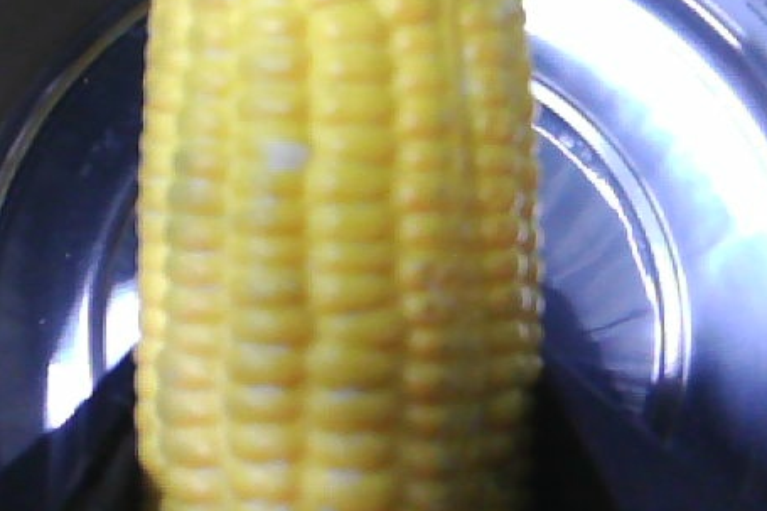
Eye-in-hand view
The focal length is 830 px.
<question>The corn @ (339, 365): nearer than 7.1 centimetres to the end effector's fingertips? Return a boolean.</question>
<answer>true</answer>
